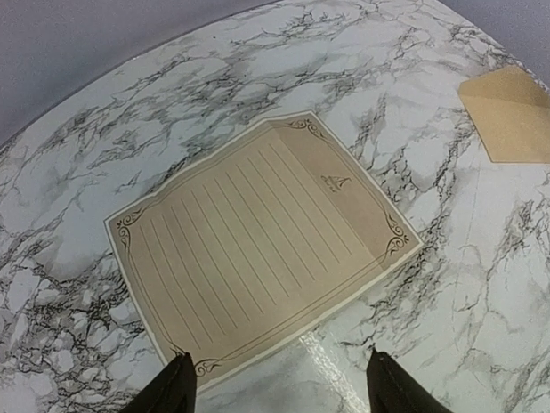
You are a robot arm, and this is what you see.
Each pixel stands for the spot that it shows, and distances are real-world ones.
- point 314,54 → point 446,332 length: 0.360 metres
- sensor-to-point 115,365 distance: 0.211 metres
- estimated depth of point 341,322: 0.227 metres
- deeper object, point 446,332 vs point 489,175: point 489,175
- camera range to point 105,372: 0.208 metres
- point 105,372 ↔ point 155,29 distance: 0.458 metres
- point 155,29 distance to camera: 0.388 metres
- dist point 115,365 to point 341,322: 0.199 metres
